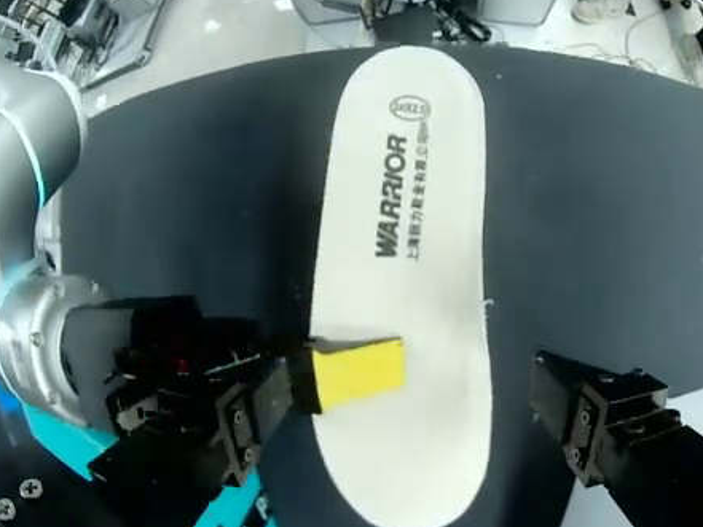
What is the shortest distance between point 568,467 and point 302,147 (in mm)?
440

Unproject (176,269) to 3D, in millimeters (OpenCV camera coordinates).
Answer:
(-204, 10, 352)

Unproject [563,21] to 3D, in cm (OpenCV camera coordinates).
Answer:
(74.1, -89.7, 81.2)

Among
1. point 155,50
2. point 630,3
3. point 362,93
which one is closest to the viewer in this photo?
point 362,93

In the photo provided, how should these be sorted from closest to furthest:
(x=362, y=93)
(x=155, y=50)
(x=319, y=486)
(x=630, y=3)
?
(x=362, y=93)
(x=319, y=486)
(x=630, y=3)
(x=155, y=50)

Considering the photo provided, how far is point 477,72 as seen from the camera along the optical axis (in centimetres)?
25.7

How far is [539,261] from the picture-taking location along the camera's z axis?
259 millimetres

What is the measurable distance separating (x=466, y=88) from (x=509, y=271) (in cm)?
18.6

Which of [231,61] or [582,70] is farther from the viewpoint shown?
[231,61]

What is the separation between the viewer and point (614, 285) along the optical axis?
0.242m

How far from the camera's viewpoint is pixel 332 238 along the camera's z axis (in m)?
0.140

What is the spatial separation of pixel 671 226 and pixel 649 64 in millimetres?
1217

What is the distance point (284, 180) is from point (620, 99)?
1.132 ft

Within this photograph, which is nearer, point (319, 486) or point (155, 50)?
point (319, 486)

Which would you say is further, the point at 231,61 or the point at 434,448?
the point at 231,61

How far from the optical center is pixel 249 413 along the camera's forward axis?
8.2 centimetres

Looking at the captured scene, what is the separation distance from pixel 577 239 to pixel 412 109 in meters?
0.215

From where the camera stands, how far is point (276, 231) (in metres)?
0.315

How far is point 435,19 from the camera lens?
823 millimetres

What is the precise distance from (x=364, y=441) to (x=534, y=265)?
21.0 centimetres

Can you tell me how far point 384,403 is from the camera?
0.141 m

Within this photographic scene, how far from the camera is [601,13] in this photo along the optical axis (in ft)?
2.442

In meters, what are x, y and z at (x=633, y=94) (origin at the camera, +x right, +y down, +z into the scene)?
(0.276, -0.169, 0.216)
